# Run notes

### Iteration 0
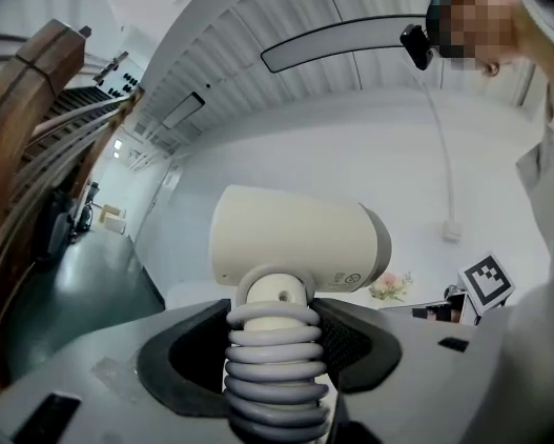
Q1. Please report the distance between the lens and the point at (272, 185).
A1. 3.8 ft


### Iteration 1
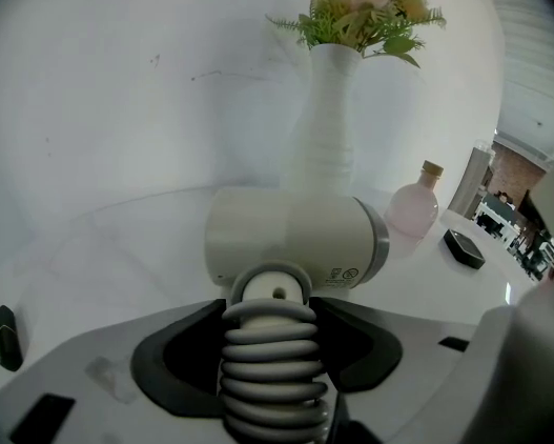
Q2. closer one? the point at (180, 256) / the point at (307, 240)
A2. the point at (307, 240)

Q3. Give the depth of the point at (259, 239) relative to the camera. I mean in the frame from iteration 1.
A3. 0.3 ft

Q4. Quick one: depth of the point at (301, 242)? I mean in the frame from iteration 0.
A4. 0.3 ft

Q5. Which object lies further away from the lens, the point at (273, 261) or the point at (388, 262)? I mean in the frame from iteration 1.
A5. the point at (388, 262)

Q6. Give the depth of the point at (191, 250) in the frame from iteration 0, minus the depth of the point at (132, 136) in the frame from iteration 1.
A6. 4.0 ft

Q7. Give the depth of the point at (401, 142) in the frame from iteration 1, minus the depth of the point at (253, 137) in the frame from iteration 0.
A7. -3.9 ft

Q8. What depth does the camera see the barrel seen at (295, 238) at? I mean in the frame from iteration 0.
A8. 0.3 ft

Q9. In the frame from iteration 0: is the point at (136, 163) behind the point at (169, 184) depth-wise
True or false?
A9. true

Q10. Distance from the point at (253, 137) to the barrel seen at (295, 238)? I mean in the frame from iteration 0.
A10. 5.7 ft

